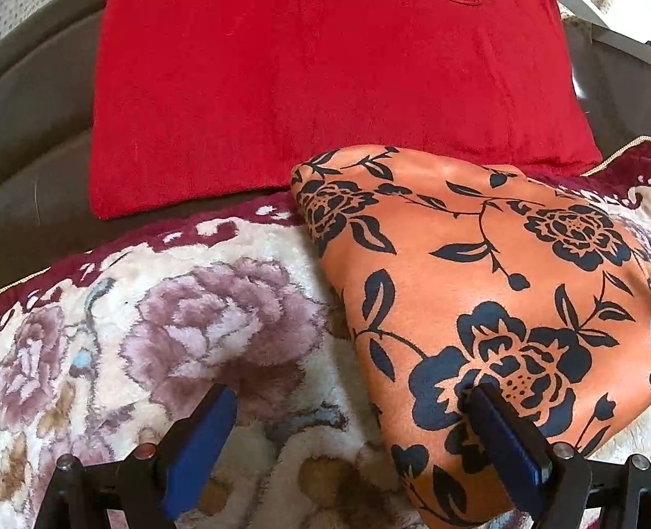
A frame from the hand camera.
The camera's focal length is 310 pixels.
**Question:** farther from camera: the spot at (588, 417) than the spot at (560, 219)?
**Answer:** No.

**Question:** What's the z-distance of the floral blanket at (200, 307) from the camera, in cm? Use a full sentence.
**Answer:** Looking through the camera, the floral blanket at (200, 307) is about 19.9cm away.

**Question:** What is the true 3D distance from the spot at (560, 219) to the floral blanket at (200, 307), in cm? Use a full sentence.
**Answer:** The direct distance between the spot at (560, 219) and the floral blanket at (200, 307) works out to 25.2cm.

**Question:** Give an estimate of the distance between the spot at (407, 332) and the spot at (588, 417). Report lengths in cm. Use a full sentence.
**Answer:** A straight line from the spot at (407, 332) to the spot at (588, 417) would be 8.5cm long.

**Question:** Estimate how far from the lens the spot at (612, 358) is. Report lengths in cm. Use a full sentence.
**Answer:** From the lens, the spot at (612, 358) is about 8.8cm away.

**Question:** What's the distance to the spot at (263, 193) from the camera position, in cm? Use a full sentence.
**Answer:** The spot at (263, 193) lies at roughly 34.5cm from the camera.

